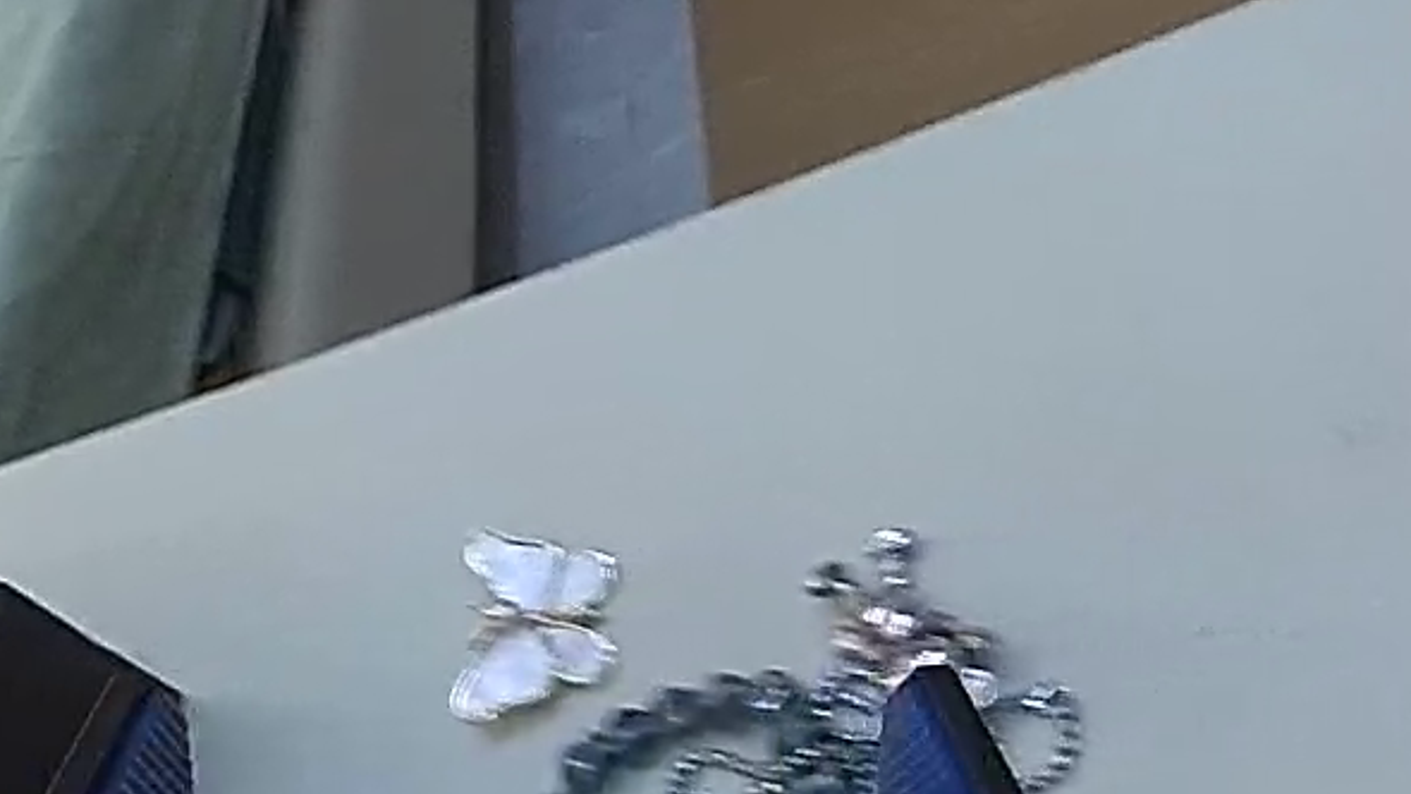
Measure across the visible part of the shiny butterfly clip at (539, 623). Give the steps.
Actual span ≈ 3.4 cm
Edge pixels: (531, 707), (547, 543)
Apparent span = sqrt((547 - 531)^2 + (707 - 543)^2) = 165 px
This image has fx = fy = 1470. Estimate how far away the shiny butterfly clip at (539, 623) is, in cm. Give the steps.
Depth = focal length * actual span / apparent span = 1470 * 3.4 / 165 = 30.3 cm
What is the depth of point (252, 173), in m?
0.75
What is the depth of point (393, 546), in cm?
32.4
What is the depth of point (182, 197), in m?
0.64
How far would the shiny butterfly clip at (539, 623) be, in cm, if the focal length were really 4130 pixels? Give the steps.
Depth = focal length * actual span / apparent span = 4130 * 3.4 / 165 = 85.1 cm
